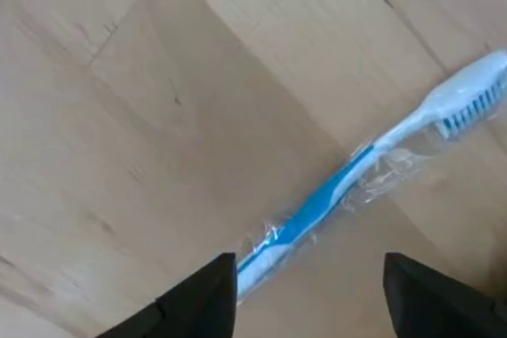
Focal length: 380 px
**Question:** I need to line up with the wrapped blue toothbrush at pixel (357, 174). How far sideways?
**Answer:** 1.9 centimeters to the right

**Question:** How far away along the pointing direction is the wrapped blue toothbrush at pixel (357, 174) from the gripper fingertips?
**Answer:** About 4.5 centimeters

